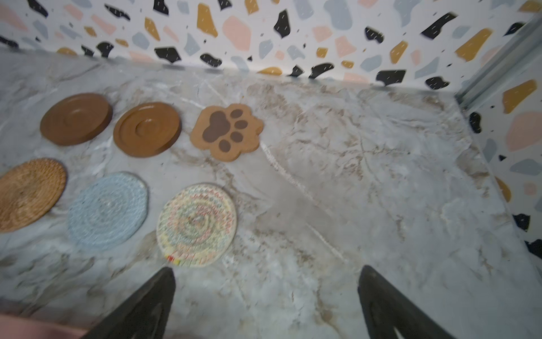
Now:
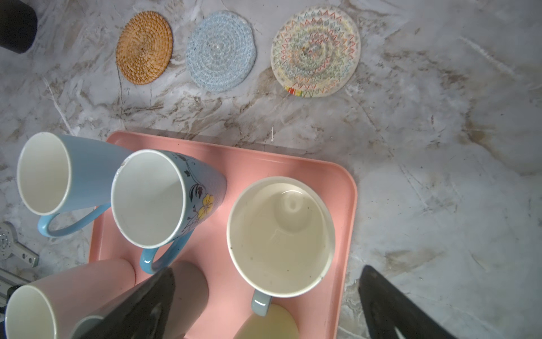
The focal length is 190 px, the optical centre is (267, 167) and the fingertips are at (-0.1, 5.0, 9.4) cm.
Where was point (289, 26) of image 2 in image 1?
[180, 197]
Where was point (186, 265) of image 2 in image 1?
out of view
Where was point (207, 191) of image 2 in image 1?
out of view
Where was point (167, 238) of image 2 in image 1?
out of view
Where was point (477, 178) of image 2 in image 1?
out of view
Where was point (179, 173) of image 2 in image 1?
out of view
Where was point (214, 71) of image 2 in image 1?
[96, 228]
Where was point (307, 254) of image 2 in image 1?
out of view
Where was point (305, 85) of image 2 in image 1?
[185, 254]
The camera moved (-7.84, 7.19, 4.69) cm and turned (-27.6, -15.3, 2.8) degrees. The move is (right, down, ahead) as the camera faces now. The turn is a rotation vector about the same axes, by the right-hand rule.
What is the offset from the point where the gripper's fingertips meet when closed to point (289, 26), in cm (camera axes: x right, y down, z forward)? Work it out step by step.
Match in image 1: (180, 197)
Lens distortion: small, but non-square pixels can throw off triangulation
Depth ≈ 24.0 cm
Right of the camera ≈ 2.9 cm
Down from the camera ≈ -16.7 cm
From the fingertips = (right, down, depth) − fingertips = (2.9, -16.7, 24.0) − (-0.1, 5.0, 9.4) = (3.0, -21.7, 14.6) cm
Between the fingers? no
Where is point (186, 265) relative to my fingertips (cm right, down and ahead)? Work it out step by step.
Match in image 1: out of view, so can't triangulate
Depth ≈ 26.3 cm
Right of the camera ≈ -11.1 cm
Down from the camera ≈ 12.7 cm
From the fingertips = (right, down, depth) − fingertips = (-11.1, 12.7, 26.3) − (-0.1, 5.0, 9.4) = (-11.0, 7.7, 16.9) cm
Between the fingers? no
